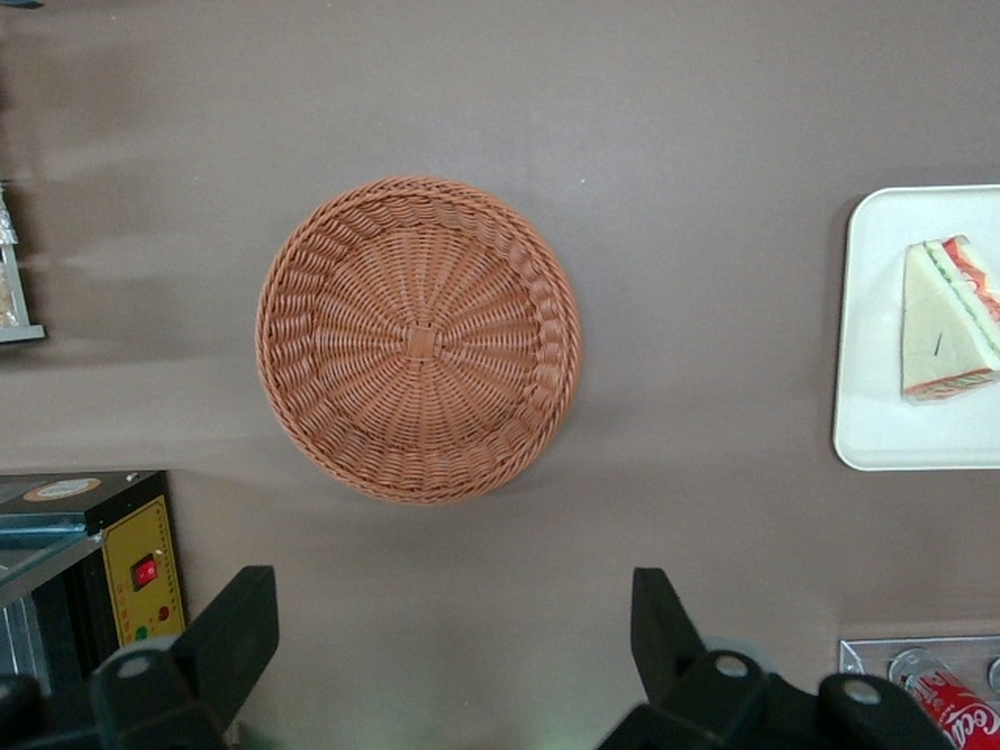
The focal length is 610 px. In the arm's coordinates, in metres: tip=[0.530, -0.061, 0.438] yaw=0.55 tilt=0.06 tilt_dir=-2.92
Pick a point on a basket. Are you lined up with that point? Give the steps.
Basket: at (419, 338)
Spot straight below the gripper: (514, 373)
Error right in the picture ≈ -0.090 m
Error up in the picture ≈ 0.034 m
Picture right, in the arm's axes = (cos(yaw), sin(yaw)) = (cos(0.55), sin(0.55)) = (0.853, 0.523)
Picture up, in the arm's axes = (-sin(yaw), cos(yaw)) = (-0.523, 0.853)
Move = error right × picture right + error up × picture up = -0.090 × (0.853, 0.523) + 0.034 × (-0.523, 0.853) = (-0.095, -0.018) m
Goal = tip + move = (0.530, -0.061) + (-0.095, -0.018) = (0.435, -0.079) m
Distance to move = √((-0.095)² + (-0.018)²) = 0.097 m
Lined up (within 0.02 m)? 0.097 ≥ 0.02, so no
